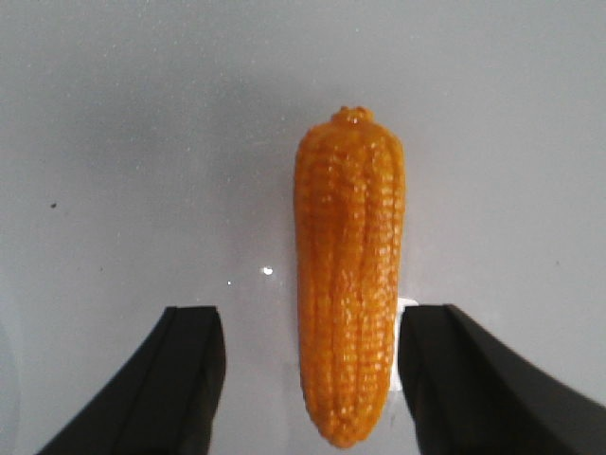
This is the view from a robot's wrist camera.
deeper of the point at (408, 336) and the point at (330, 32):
point at (330, 32)
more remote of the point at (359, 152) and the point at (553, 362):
point at (553, 362)
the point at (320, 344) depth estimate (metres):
0.177
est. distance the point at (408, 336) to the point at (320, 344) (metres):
0.076
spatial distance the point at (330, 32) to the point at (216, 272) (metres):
0.117
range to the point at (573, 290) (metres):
0.217
